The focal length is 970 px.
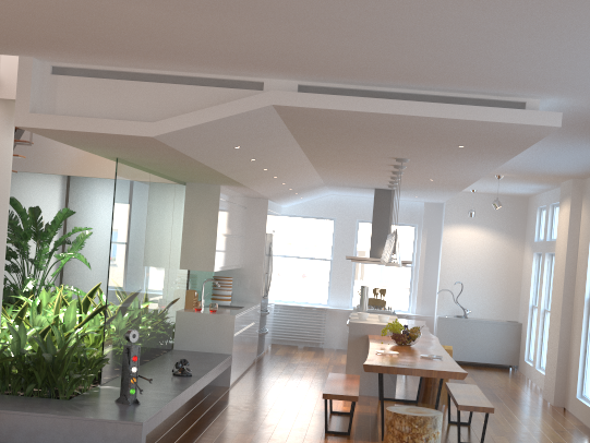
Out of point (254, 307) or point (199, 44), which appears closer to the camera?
point (199, 44)

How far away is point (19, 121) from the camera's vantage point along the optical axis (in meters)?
6.22

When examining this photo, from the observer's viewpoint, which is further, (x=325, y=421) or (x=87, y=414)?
(x=325, y=421)

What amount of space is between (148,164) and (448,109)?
3432 millimetres

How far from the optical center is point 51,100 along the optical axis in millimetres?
6341

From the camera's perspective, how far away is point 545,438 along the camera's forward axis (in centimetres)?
913

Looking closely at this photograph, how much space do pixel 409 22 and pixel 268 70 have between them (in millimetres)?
1685

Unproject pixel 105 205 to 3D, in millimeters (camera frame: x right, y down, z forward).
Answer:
(-2271, -184, 11765)

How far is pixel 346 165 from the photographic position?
10.0 m

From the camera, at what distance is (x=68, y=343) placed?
24.1 ft

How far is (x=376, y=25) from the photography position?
4.51m

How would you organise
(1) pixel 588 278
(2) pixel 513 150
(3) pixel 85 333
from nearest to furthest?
(2) pixel 513 150
(3) pixel 85 333
(1) pixel 588 278

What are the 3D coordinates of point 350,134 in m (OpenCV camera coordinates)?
(0.42, -0.65, 7.32)

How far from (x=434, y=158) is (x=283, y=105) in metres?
2.81

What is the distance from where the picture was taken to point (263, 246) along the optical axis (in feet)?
44.1

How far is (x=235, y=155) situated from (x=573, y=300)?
5.20 meters

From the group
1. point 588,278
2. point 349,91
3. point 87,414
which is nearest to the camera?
point 349,91

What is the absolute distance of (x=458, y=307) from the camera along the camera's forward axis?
50.0ft

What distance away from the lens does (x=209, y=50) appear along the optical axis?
18.0 feet

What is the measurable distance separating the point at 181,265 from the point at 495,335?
19.4 feet

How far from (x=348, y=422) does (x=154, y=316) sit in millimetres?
2285

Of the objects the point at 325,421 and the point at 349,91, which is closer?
the point at 349,91

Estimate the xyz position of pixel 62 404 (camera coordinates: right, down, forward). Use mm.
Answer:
(-1691, 1334, 7086)
